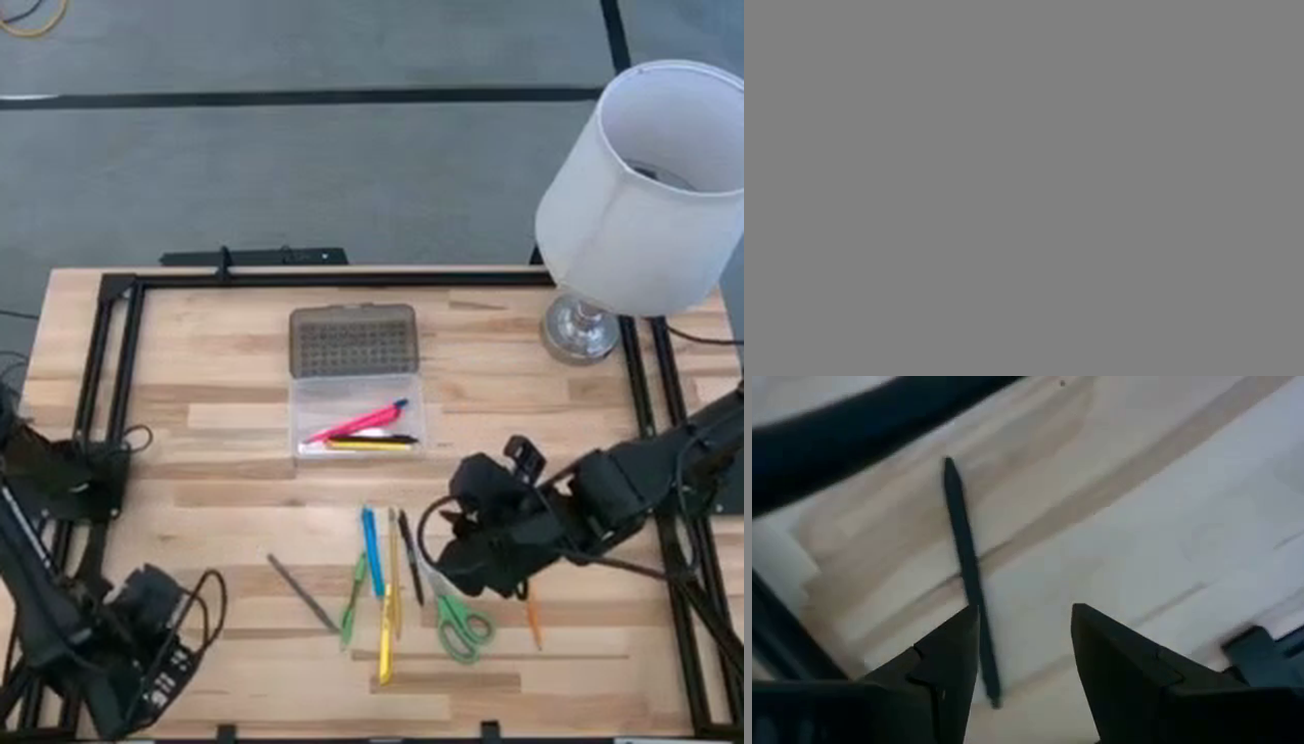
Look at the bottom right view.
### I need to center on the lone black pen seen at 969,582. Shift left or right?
left

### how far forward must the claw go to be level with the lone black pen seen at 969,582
7.8 cm or so.

